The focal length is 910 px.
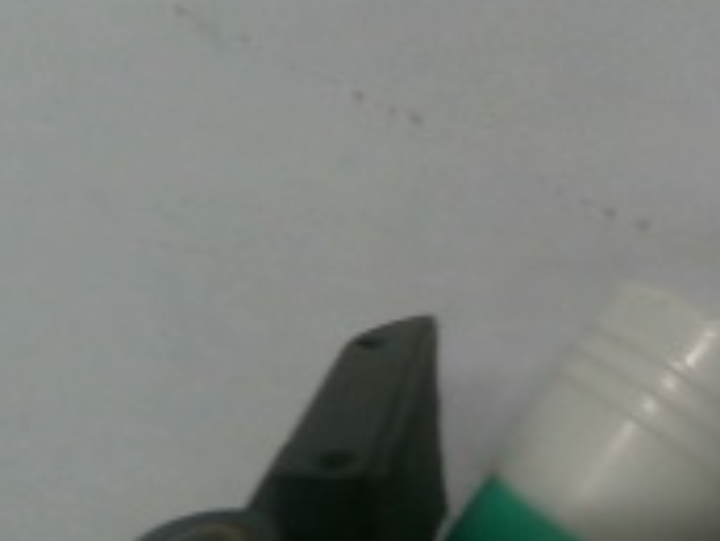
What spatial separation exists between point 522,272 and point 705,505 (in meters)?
0.04

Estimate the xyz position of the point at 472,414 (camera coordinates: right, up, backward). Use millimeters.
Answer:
(15, -19, -116)

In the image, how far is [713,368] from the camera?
8.5 centimetres

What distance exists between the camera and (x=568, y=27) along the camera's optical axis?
0.413ft

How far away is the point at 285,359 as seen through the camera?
0.13 metres

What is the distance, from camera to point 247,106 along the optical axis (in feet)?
0.45

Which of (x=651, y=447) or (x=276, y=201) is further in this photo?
(x=276, y=201)

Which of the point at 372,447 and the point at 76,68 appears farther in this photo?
the point at 76,68

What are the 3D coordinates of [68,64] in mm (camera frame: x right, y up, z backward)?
(-42, 31, -149)

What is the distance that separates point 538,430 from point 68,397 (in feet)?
0.24

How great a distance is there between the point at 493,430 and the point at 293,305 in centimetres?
3.3

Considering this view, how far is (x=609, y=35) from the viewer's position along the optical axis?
0.406 ft

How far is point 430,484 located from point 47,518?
6.8 centimetres

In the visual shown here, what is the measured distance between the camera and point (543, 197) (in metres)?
0.12

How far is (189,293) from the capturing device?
134 millimetres

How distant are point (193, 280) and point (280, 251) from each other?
0.043 ft

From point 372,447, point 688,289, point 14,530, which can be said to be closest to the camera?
point 372,447

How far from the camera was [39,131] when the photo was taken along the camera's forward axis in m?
0.15

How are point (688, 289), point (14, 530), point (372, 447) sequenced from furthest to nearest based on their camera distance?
point (14, 530), point (688, 289), point (372, 447)

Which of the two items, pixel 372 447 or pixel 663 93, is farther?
pixel 663 93

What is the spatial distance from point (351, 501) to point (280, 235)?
0.227ft

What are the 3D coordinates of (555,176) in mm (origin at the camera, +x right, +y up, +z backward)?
(27, 13, -121)

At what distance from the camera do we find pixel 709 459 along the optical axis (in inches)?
3.31
